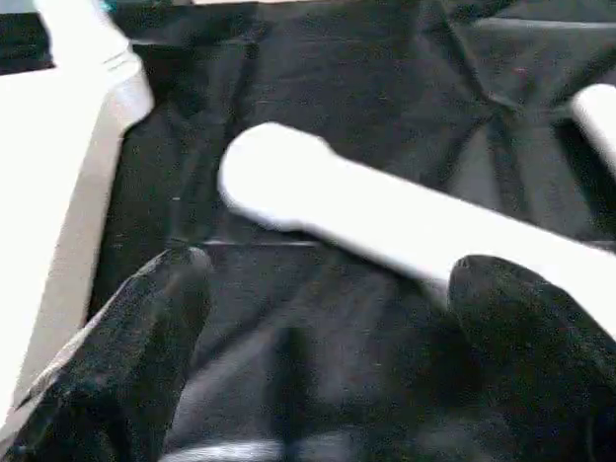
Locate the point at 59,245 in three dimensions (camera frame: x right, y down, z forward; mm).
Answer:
(-108, 6, 168)

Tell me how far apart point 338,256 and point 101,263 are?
11.4 cm

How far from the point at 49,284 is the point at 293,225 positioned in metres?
0.107

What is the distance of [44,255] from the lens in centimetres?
16.3

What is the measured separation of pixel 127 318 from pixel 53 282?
117 mm

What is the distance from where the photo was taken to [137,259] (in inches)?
7.34

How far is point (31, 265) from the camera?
16.0 centimetres

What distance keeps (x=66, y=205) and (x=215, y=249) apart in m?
0.071

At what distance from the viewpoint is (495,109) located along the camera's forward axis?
241 millimetres

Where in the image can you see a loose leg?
(384, 218)

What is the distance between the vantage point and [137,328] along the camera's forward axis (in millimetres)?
66

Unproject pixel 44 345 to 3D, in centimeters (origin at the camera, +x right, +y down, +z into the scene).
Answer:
(-9.9, 4.3, 14.5)

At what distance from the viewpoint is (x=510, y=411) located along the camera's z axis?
0.078 metres

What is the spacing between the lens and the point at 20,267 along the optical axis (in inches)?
6.29

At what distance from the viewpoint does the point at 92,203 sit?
0.200 metres
